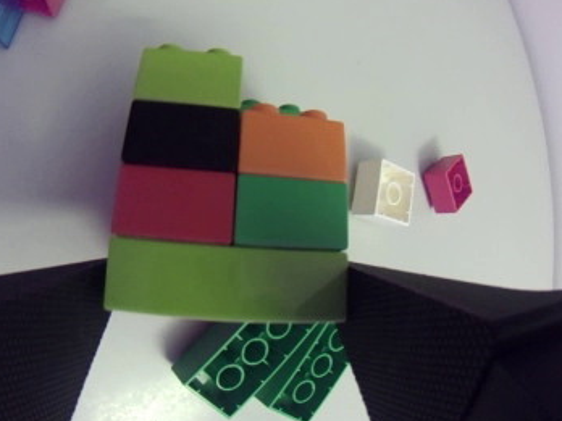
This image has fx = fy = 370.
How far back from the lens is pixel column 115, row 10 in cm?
13.8
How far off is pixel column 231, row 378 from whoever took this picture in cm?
15.0
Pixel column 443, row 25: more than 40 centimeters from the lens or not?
No
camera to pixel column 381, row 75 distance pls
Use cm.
23.1
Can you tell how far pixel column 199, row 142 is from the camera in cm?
10.0
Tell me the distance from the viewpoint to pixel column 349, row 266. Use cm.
10.3
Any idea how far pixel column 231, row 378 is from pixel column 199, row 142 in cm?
10.6
